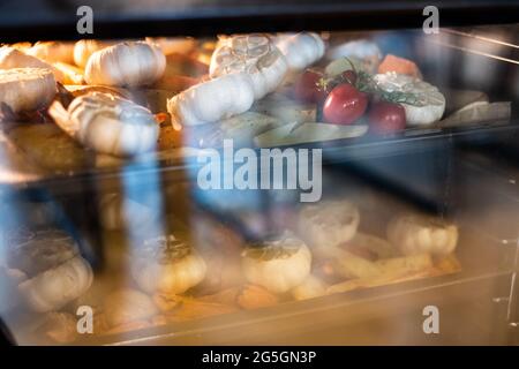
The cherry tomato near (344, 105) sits 731 millimetres from the camera.
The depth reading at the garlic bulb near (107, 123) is 657 millimetres.
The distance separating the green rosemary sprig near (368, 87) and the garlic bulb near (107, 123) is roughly 198 millimetres.
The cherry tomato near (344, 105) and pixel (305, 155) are 58 millimetres apart.
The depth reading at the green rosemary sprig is 760 millimetres.
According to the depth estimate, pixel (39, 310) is 708 millimetres from the camera.
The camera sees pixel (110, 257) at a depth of 738 millimetres.
